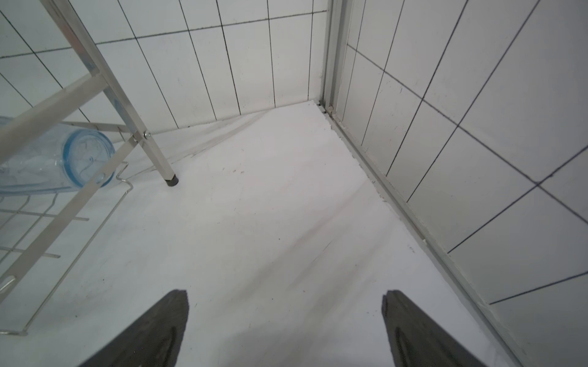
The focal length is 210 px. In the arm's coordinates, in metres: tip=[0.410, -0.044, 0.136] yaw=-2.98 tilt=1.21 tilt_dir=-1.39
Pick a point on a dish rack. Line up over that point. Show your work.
Dish rack: at (47, 113)
Spot straight below the gripper: (293, 343)
Error right in the picture ≈ -0.178 m
Error up in the picture ≈ 0.109 m
Picture right, in the arm's axes = (cos(yaw), sin(yaw)) = (cos(-2.98), sin(-2.98)) = (-0.987, -0.161)
Picture up, in the arm's axes = (-sin(yaw), cos(yaw)) = (0.161, -0.987)
Move = error right × picture right + error up × picture up = -0.178 × (-0.987, -0.161) + 0.109 × (0.161, -0.987) = (0.193, -0.079) m
New position = tip + move = (0.410, -0.044) + (0.193, -0.079) = (0.603, -0.123) m
Distance to move = √(0.193² + (-0.079)²) = 0.209 m
Lined up before moving (within 0.02 m)? 0.209 ≥ 0.02, so no
